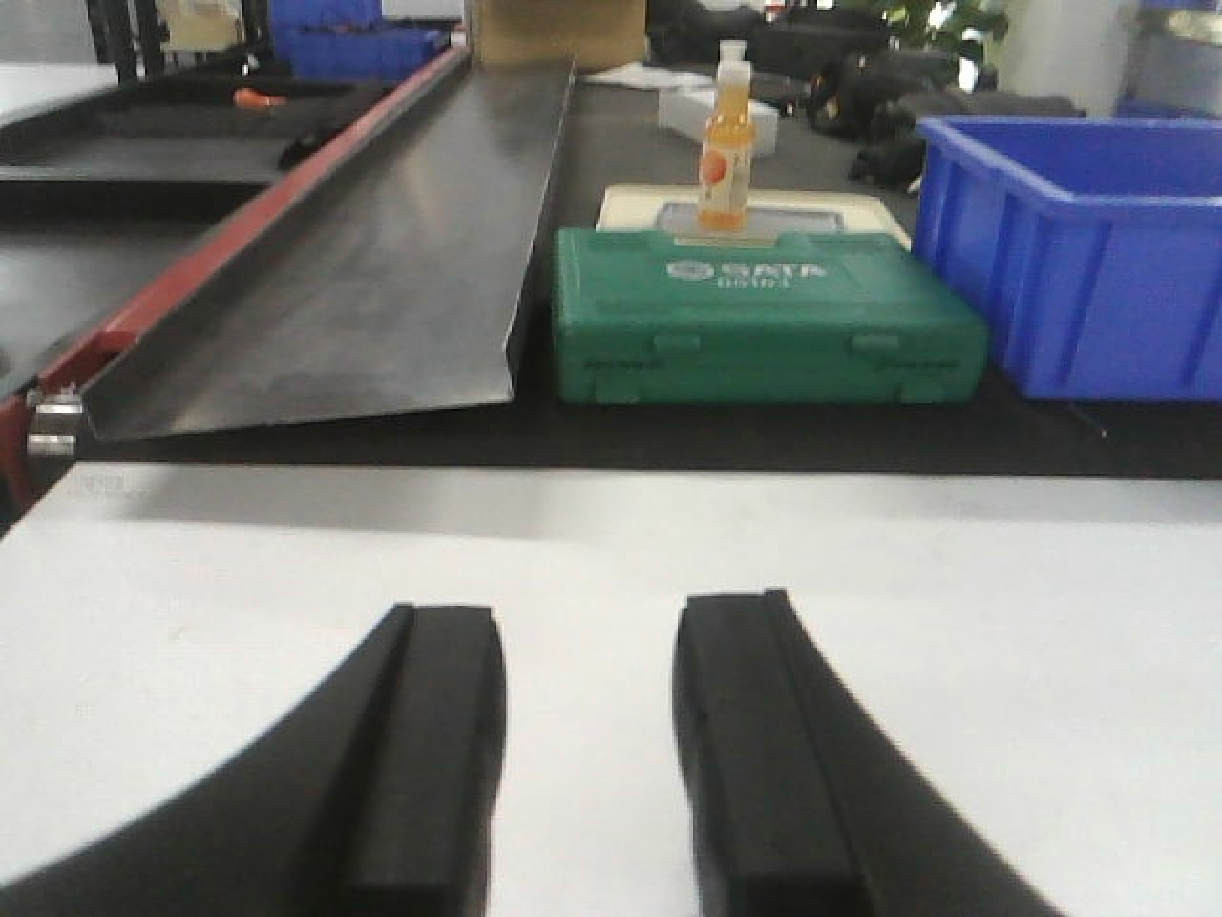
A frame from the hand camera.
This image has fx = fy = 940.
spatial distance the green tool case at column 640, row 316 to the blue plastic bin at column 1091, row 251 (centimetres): 33.7
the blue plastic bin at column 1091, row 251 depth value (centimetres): 70.4
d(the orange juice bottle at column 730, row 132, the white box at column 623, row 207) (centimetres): 18.6
